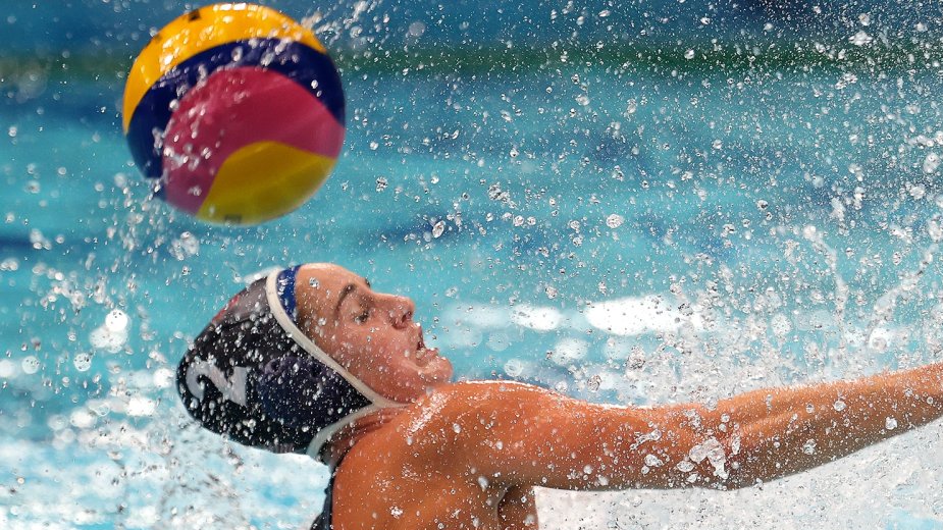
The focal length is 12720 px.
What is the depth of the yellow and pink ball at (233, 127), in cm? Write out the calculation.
Endpoints: (123, 113), (345, 113)
Physical span ≈ 19.6 cm
Span in pixels = 345 - 123 = 222 px
Distance = focal length × physical span / span in pixels = 12720 × 19.6 / 222 = 1123.0 cm
